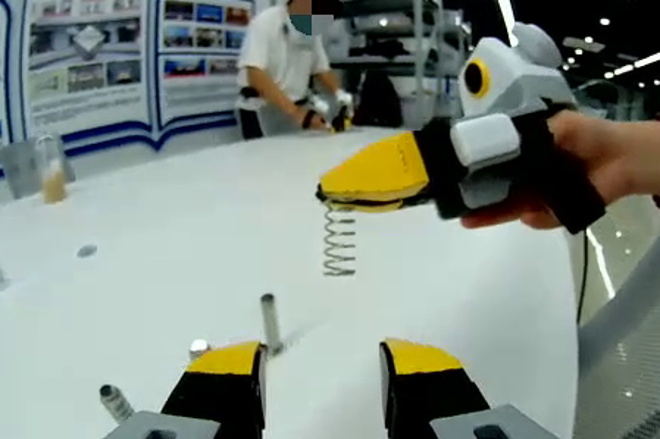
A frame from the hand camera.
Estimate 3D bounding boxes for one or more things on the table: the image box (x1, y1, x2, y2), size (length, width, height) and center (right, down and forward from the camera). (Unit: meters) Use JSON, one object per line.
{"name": "metal cylinder", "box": [260, 294, 284, 355], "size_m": [0.012, 0.005, 0.057], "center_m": [-0.046, 0.088, 0.237]}

